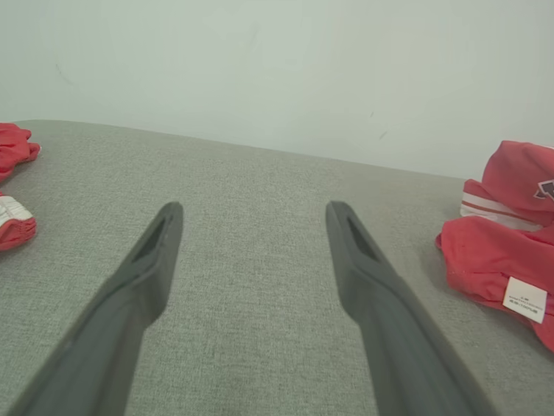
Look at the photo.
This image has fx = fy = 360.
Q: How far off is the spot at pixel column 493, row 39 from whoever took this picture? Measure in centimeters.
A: 60.3 cm
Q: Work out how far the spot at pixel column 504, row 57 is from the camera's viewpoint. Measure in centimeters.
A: 61.9 cm
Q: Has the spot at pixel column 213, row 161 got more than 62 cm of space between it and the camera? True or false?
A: false
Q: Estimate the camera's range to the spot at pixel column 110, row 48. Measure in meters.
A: 0.560 m
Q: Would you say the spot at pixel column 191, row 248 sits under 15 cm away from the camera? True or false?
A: false
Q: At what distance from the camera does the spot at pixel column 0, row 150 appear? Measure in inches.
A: 11.7 in
